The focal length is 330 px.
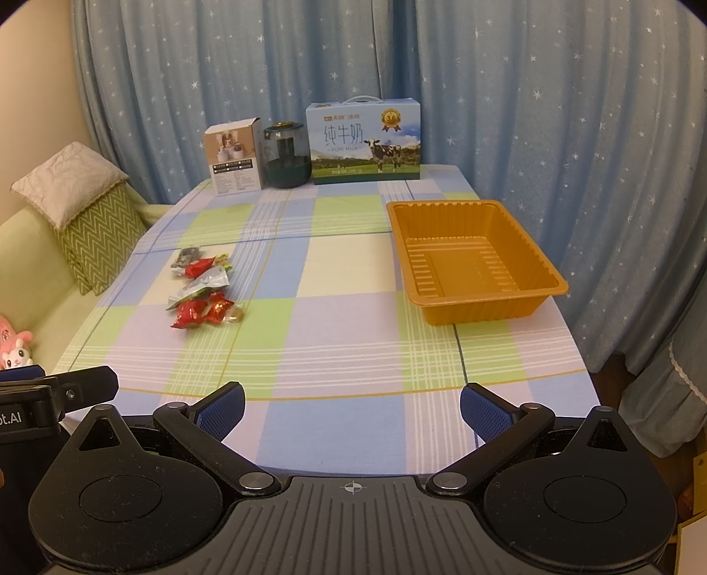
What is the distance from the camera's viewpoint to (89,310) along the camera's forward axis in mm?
1045

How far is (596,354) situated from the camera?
1.108m

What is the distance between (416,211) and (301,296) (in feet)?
0.828

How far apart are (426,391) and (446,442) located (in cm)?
6.7

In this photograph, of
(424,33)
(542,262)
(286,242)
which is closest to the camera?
(542,262)

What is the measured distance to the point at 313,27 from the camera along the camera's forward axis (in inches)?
30.74

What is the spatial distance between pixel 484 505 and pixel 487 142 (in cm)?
103.5

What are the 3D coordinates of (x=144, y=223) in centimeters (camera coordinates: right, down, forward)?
(-98.9, -39.4, 133.9)

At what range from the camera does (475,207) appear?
56.2 centimetres

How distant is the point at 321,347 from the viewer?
41.7 centimetres

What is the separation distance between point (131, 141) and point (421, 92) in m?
1.357

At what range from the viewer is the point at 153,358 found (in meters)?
0.414

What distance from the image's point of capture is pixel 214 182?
80.6cm

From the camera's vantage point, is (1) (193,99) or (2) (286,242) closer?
(2) (286,242)

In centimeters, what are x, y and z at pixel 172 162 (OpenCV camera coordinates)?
(-82.1, -66.2, 127.3)

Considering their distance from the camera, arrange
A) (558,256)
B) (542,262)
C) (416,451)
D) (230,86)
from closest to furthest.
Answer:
1. (416,451)
2. (542,262)
3. (230,86)
4. (558,256)

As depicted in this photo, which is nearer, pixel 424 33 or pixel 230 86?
pixel 424 33

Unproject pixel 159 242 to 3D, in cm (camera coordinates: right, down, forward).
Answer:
(-44.4, -14.8, 67.0)

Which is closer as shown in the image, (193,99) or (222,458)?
(222,458)

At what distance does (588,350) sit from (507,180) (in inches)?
31.80

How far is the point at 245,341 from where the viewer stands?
431 millimetres

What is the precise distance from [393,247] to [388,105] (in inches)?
15.48

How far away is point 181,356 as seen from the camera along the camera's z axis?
416 millimetres
